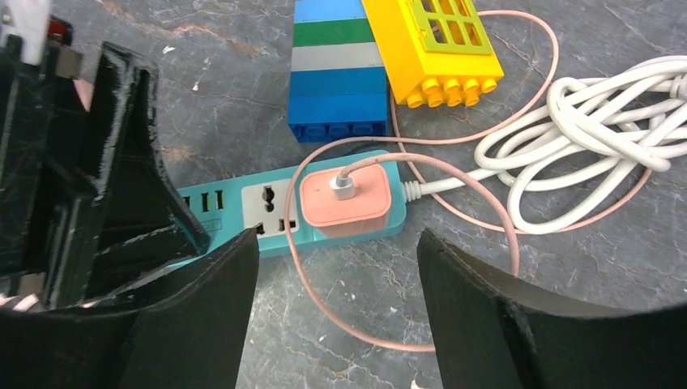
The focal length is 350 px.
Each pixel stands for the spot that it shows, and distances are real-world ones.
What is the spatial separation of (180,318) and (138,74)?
0.088 metres

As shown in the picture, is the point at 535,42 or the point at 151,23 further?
the point at 151,23

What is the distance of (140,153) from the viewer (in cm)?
13.8

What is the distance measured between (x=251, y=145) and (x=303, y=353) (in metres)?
0.149

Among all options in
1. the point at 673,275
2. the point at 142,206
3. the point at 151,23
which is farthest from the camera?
the point at 151,23

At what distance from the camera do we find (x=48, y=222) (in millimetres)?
128

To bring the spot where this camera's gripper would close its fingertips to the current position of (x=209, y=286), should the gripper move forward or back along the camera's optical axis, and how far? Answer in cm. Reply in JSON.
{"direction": "back", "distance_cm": 5.7}

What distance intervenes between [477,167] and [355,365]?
14.9 centimetres

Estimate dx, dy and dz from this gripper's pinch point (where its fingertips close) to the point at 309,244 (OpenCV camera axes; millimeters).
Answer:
(-18, 13, 63)

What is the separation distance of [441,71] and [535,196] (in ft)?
0.332

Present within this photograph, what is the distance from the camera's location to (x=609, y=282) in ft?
0.682

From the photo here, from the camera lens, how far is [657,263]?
207 mm

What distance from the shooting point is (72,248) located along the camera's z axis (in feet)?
0.408

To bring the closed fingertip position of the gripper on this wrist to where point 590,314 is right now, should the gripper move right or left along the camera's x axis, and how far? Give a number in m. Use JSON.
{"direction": "right", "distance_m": 0.045}

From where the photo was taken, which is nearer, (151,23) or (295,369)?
(295,369)

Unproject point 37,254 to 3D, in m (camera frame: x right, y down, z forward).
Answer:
(-0.114, 0.022, 0.130)

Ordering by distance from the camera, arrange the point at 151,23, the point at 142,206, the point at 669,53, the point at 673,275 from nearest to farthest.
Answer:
the point at 142,206 < the point at 673,275 < the point at 669,53 < the point at 151,23

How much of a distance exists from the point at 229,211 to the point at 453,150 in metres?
0.153

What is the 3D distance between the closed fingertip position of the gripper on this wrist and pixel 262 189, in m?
0.085

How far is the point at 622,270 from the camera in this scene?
0.685 feet

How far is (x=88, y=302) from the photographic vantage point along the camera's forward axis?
14.5cm

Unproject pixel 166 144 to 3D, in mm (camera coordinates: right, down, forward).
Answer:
(-135, -39, 269)

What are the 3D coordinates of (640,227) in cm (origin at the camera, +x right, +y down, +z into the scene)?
(18.4, 1.9, 21.3)

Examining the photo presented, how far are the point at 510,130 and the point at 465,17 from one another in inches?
3.03

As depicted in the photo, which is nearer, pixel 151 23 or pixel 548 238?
pixel 548 238

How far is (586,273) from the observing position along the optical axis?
0.211 meters

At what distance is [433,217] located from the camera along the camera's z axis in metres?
0.230
